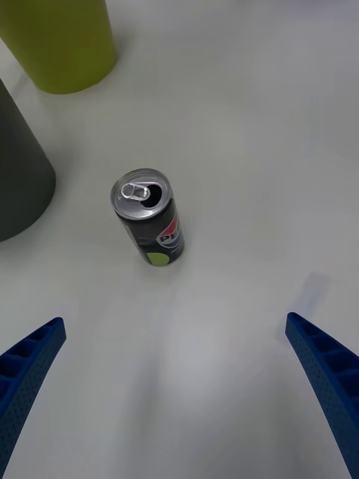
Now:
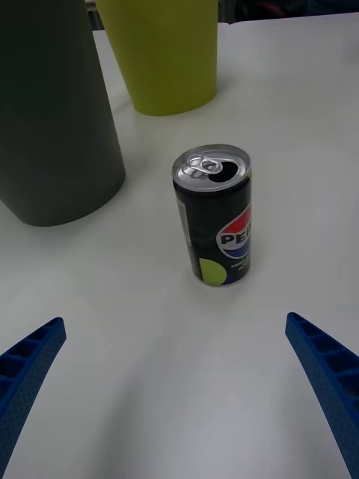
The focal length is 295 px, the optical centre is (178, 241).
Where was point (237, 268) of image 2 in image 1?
[175, 251]
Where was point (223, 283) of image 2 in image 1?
[167, 263]
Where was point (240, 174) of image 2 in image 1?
[164, 196]
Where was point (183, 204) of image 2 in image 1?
[127, 226]
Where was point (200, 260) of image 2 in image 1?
[147, 253]
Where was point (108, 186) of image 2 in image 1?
[44, 193]
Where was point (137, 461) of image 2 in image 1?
[141, 399]
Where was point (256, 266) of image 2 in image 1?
[188, 242]
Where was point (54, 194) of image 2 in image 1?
out of view
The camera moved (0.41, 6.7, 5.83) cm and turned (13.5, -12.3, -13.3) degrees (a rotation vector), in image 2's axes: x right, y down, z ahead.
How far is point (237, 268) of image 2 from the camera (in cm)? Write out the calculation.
Match in image 1: (175, 251)
Lens distortion: small
Corrected for the turn = (175, 251) rotated by (-13.5, 12.3, 13.3) degrees = (229, 330)
Disparity in y = 330 - 268 = 62 px
Pixels from centre = 330 - 241 = 89 px
Depth = (focal length * move down - pixels from centre * move ahead) / disparity = (295 * 6.7 - 89 * 5.83) / 62 = (1976.5 - 518.87) / 62 = 1457.63 / 62 = 23.5 cm
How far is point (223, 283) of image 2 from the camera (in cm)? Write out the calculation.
Match in image 1: (167, 263)
Lens distortion: small
Corrected for the turn = (167, 263) rotated by (-13.5, 12.3, 13.3) degrees = (218, 340)
Disparity in y = 340 - 283 = 57 px
Pixels from centre = 340 - 241 = 99 px
Depth = (focal length * move down - pixels from centre * move ahead) / disparity = (295 * 6.7 - 99 * 5.83) / 57 = (1976.5 - 577.17) / 57 = 1399.33 / 57 = 24.5 cm
